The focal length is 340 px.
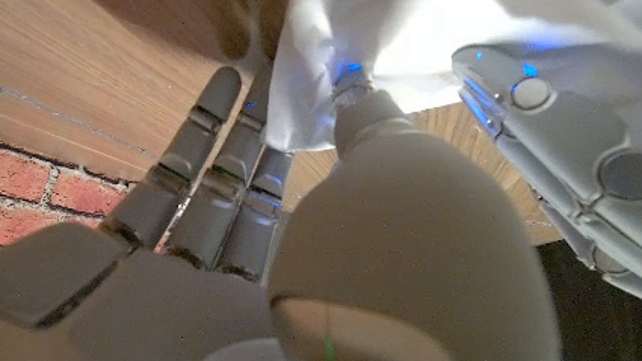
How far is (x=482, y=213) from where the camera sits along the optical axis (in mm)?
56

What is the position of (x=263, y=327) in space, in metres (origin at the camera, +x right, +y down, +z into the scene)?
(-0.011, 0.026, 0.062)

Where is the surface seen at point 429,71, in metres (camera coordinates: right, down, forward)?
(0.039, -0.037, 0.136)

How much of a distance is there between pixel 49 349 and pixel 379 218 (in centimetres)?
5.4

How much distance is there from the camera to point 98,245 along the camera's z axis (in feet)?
0.204

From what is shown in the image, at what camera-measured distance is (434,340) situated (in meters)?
0.046

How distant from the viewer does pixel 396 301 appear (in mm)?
48

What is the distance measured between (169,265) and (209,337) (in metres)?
0.017

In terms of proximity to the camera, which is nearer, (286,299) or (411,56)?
(286,299)

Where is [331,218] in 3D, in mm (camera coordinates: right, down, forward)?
(1, 6, 57)

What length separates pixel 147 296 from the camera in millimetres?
57

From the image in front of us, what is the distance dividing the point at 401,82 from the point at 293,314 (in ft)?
0.361

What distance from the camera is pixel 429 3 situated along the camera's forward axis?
0.110 meters

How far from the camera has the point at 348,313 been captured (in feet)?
0.158

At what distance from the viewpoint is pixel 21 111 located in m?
0.157

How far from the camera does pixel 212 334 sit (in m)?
0.057

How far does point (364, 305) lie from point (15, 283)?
0.058 meters

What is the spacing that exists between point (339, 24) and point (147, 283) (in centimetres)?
9.4

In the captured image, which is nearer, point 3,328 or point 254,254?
point 3,328

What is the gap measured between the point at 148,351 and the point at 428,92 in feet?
0.426

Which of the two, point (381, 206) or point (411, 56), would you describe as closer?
point (381, 206)
